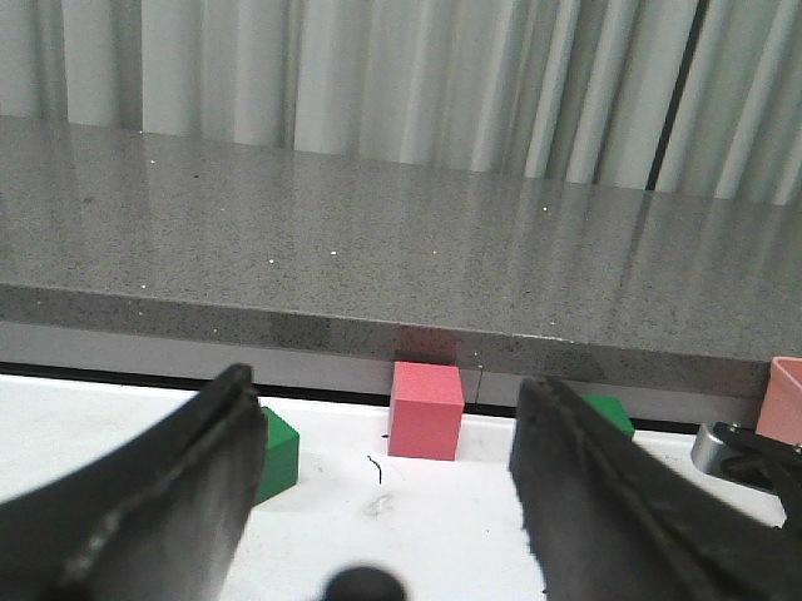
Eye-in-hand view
To tow the pink bin seen at 781,413 toward the nearer side edge of the picture, do you pull it left? no
Would 'it's to the right of the green cube seen at 280,475' be a correct hint for locating the pink cube seen at 427,403 in this photo? yes
If the green cube seen at 280,475 were shoved sideways into the pink cube seen at 427,403, which side of the green cube seen at 280,475 would take the hit, right or left, as the camera sees it? right
